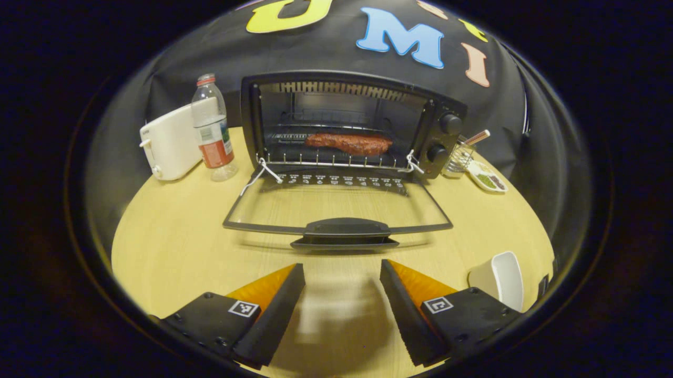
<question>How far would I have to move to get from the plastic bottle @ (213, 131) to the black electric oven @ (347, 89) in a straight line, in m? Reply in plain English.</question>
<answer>I'd say 0.221 m.</answer>
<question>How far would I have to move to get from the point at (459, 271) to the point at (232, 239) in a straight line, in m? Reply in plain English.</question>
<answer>I'd say 0.309 m.</answer>
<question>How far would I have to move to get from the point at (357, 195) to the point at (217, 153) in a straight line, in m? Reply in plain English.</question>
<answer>I'd say 0.260 m.</answer>
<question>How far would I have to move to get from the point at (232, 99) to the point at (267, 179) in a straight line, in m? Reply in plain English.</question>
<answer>I'd say 0.449 m.</answer>
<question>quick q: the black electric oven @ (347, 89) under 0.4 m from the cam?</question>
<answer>yep</answer>
